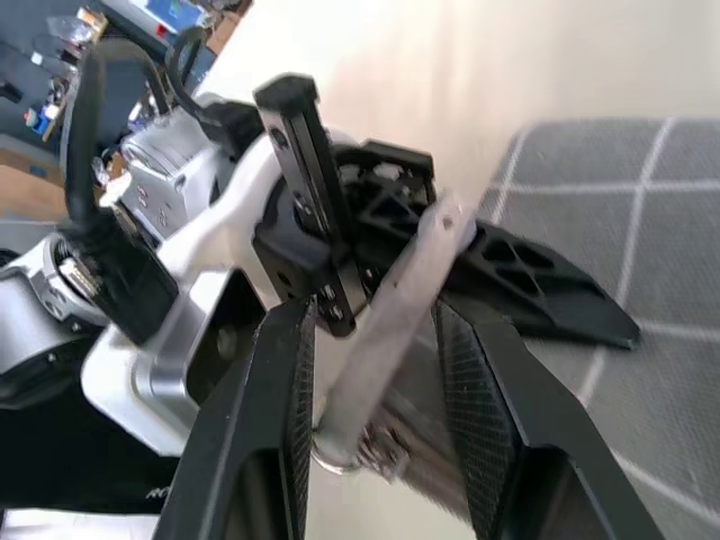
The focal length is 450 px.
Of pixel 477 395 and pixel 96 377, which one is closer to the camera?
pixel 477 395

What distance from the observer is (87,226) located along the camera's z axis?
0.097 m

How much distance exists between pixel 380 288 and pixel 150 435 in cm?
6.9

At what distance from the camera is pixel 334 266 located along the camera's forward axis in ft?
0.401

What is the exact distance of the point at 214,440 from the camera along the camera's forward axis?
5.9cm

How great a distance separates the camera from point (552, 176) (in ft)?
0.530

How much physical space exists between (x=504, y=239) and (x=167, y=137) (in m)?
0.134

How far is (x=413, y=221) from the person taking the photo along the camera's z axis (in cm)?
12.8

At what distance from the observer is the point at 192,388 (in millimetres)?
101

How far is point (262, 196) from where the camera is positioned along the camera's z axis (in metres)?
0.147

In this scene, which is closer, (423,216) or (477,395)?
(477,395)

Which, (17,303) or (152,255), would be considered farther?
(17,303)

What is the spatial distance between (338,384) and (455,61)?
0.835 feet

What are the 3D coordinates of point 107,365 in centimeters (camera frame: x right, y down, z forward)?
(-6.1, 2.4, 10.8)

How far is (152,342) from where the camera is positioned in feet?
0.357

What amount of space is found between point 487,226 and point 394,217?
2.7 centimetres

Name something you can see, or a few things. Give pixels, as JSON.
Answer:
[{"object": "grey plaid pouch", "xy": [631, 214]}]

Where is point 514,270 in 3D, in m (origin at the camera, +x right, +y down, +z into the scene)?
(0.042, 0.000, 0.116)
